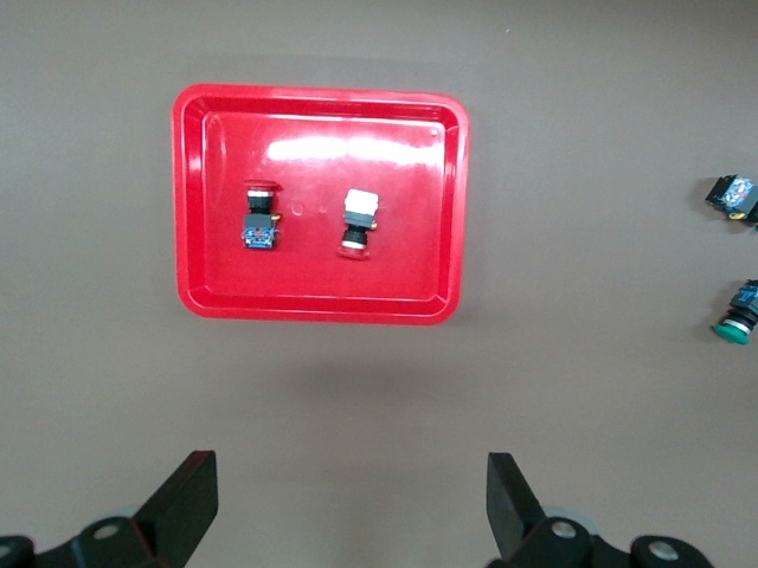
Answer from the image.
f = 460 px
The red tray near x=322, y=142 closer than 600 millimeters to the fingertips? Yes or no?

Yes

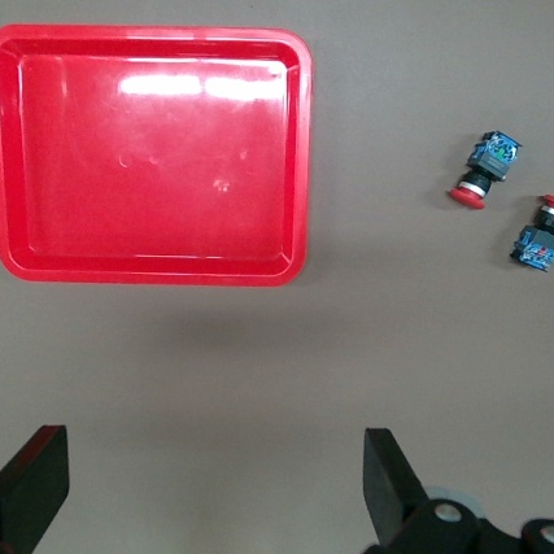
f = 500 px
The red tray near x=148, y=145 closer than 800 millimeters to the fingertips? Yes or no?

Yes

